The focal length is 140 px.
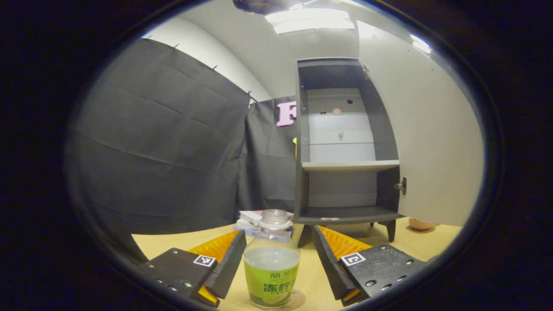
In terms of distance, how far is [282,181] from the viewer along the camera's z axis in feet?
3.652

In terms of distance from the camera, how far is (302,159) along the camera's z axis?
19.87 inches

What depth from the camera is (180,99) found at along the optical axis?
32.07 inches

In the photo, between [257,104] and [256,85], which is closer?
[257,104]

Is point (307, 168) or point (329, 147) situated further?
point (329, 147)

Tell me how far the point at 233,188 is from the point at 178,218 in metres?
0.585

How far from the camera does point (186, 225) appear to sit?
2.506ft

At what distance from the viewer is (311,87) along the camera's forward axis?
0.834 metres

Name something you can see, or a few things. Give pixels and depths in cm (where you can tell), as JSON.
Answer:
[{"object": "round coaster", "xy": [299, 299]}, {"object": "plush toy", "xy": [421, 224]}, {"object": "clear bottle", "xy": [271, 268]}, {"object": "grey cabinet", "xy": [345, 146], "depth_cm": 71.3}]

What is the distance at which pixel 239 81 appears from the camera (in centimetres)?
201.0

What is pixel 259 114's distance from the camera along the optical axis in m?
1.500

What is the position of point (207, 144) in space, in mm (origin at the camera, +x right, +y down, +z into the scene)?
(-577, -123, 1057)

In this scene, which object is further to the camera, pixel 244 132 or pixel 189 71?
pixel 244 132

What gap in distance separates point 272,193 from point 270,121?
32.99 inches

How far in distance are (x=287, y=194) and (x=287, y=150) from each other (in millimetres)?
444

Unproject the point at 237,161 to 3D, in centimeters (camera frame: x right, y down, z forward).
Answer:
(-36.1, 4.2, 126.2)

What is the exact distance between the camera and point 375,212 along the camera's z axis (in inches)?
16.60

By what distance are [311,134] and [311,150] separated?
0.120 meters
